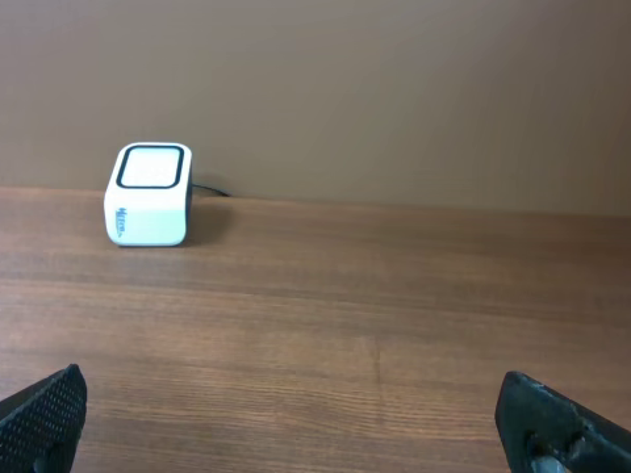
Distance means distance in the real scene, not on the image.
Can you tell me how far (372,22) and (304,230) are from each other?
10.59 inches

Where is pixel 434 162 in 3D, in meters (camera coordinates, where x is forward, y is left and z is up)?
(0.614, -0.168, 0.105)

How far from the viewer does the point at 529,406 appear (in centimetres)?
8.5

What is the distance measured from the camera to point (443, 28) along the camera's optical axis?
1.737 feet

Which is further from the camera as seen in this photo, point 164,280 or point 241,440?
point 164,280

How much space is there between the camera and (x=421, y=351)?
1.201 feet

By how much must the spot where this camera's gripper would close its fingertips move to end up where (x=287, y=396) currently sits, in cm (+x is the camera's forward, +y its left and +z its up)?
(21.7, 1.5, -8.3)

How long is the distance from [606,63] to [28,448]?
688mm

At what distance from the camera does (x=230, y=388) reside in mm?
313

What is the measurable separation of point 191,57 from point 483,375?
1.603ft

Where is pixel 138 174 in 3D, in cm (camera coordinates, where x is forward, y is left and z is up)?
(48.9, 20.8, 7.3)

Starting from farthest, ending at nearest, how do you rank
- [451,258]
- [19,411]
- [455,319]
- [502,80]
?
[502,80]
[451,258]
[455,319]
[19,411]

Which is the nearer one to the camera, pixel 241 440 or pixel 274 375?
pixel 241 440

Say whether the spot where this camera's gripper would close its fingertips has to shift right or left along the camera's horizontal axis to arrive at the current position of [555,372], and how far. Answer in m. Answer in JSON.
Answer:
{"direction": "right", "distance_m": 0.202}

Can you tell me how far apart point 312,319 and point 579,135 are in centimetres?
47.0

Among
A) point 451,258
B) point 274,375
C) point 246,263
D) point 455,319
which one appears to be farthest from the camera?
point 451,258

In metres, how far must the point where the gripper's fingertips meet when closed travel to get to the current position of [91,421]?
0.25

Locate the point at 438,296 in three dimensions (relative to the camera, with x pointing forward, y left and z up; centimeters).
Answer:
(44.0, -12.4, -6.1)

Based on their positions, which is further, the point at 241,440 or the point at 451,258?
the point at 451,258

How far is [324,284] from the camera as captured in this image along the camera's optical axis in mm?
443

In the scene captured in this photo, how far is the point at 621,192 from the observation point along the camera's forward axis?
0.64m

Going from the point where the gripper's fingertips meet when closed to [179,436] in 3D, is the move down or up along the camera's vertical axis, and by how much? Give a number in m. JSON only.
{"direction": "down", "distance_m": 0.097}

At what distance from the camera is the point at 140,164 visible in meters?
0.50

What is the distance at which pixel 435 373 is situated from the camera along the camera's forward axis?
34.4cm

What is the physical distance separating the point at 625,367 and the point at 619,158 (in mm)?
369

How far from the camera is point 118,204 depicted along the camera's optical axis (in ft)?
1.51

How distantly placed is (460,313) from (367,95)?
308 mm
